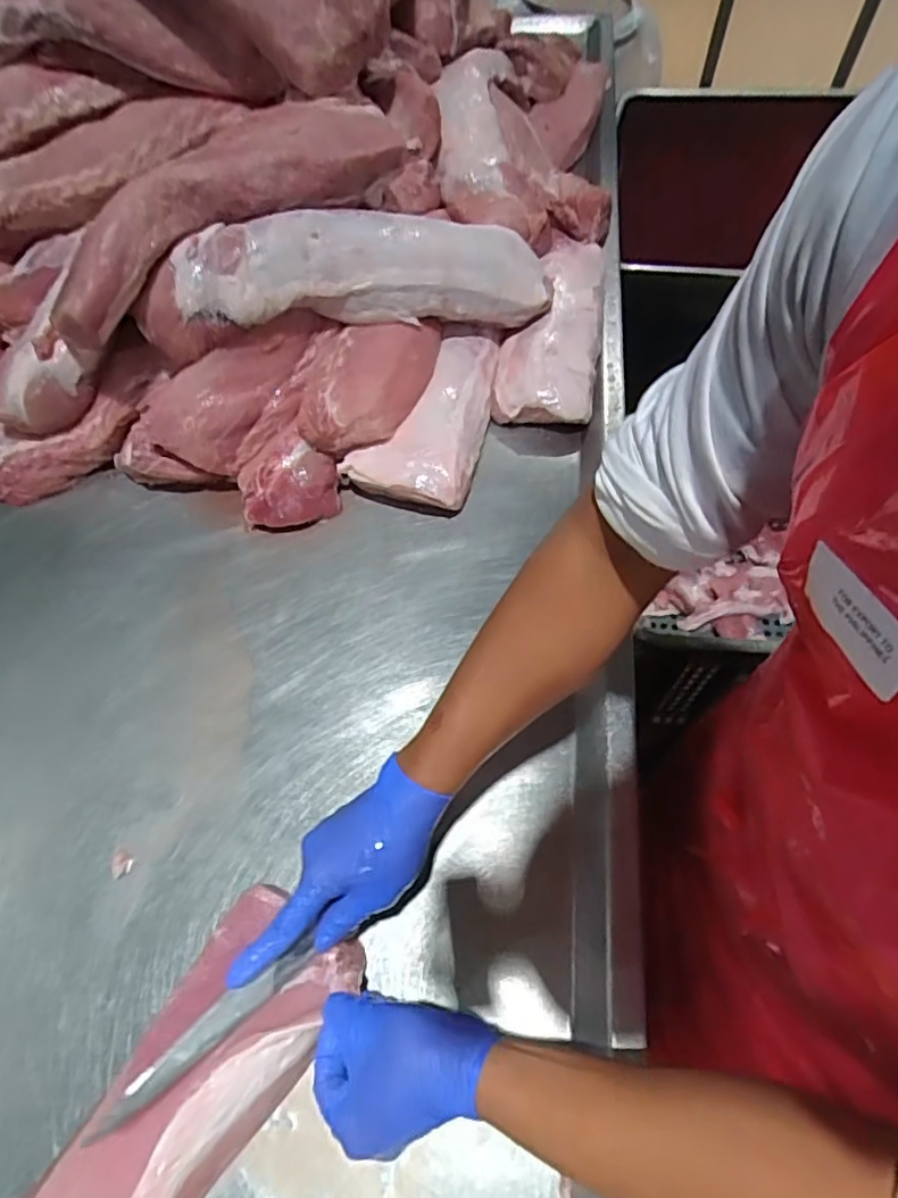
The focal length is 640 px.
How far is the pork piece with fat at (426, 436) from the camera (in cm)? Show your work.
Edge pixels: (460, 329), (409, 502)
True span ~ 21.3 cm
Apparent span = sqrt((460 - 409)**2 + (502 - 329)**2) = 180 px
Distance from the camera = focal length * true span / apparent span = 640 * 21.3 / 180 = 75.7 cm
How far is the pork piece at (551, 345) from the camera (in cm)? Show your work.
Edge pixels: (564, 236), (539, 424)
True span ~ 24.0 cm
Apparent span = sqrt((564 - 539)**2 + (424 - 236)**2) = 190 px
Distance from the camera = focal length * true span / apparent span = 640 * 24.0 / 190 = 80.8 cm
